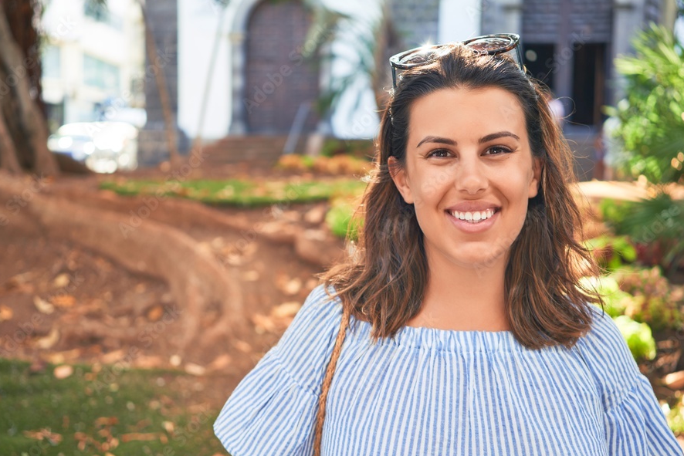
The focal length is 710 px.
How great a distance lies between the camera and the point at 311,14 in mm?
15026

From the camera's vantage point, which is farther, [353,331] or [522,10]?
[522,10]

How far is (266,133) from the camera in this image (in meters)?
16.1

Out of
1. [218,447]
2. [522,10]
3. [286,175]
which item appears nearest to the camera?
[218,447]

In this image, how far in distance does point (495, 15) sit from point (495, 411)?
14.4 meters

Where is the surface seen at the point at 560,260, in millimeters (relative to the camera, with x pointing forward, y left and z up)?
(1844, -563, -84)

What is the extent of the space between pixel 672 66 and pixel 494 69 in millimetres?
3720

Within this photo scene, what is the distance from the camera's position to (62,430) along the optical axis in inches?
145

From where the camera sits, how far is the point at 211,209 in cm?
720

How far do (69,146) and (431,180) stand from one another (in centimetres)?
2110

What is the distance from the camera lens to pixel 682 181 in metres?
5.08

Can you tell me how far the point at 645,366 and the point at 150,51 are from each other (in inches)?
479

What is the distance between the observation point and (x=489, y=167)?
1.62 m

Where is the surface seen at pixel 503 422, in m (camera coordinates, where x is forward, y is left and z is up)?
(1.55, -0.35, -0.42)

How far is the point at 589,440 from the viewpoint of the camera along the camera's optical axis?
1561 mm

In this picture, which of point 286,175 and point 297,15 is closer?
point 286,175

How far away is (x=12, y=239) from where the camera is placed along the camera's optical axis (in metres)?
6.42

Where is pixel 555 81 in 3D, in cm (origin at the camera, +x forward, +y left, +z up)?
(1607, -481, 331)

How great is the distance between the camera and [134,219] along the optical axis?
6308 millimetres

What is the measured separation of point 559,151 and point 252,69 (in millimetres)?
15042

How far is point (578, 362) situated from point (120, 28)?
4787cm

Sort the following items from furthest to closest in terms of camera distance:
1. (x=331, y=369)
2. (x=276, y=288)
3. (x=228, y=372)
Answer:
(x=276, y=288), (x=228, y=372), (x=331, y=369)
